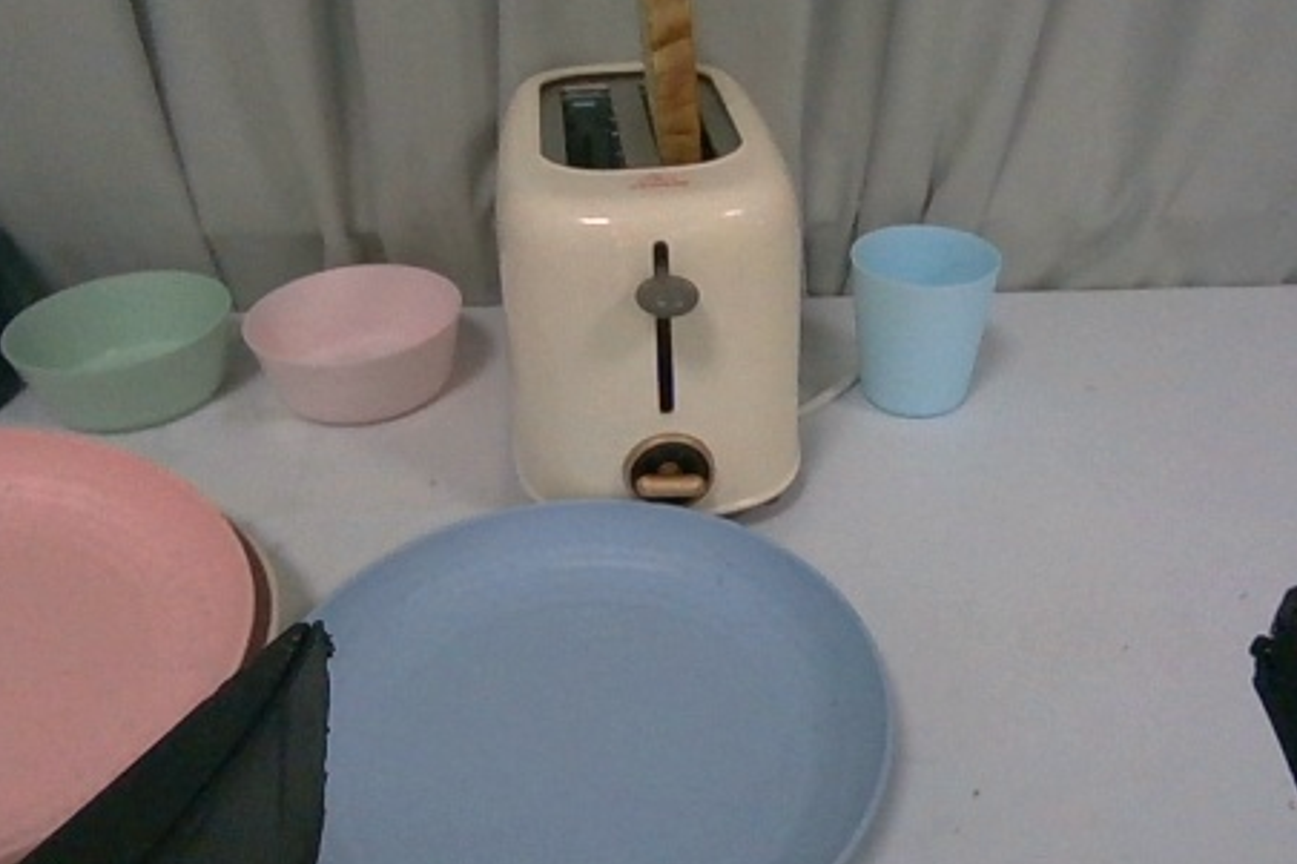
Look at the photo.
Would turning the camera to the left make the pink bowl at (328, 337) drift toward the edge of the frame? no
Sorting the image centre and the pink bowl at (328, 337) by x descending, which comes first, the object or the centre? the centre
